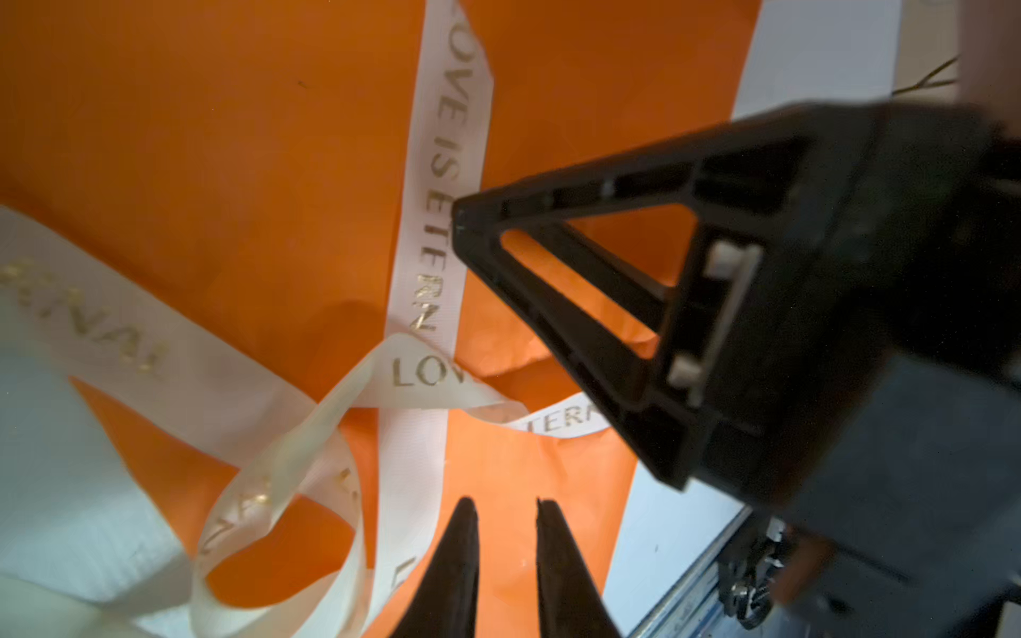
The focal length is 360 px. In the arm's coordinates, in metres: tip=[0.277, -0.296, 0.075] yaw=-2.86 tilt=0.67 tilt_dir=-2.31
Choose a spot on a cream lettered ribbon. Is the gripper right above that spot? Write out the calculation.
Cream lettered ribbon: pixel (437, 165)
Where the gripper would land: (424, 439)
Gap right in the picture ≈ 0.006 m
Gap up in the picture ≈ 0.096 m
Picture right, in the arm's axes = (cos(yaw), sin(yaw)) = (cos(-2.86), sin(-2.86)) = (-0.961, -0.278)
Picture up, in the arm's axes = (-sin(yaw), cos(yaw)) = (0.278, -0.961)
Move = gap right · picture right + gap up · picture up = 0.006 · (-0.961, -0.278) + 0.096 · (0.278, -0.961) = (0.021, -0.094) m
Goal = tip + move = (0.277, -0.296) + (0.021, -0.094) = (0.298, -0.390) m
Length of the move = √(0.021² + (-0.094)²) = 0.096 m
Lined up (within 0.02 m)? 0.096 ≥ 0.02, so no
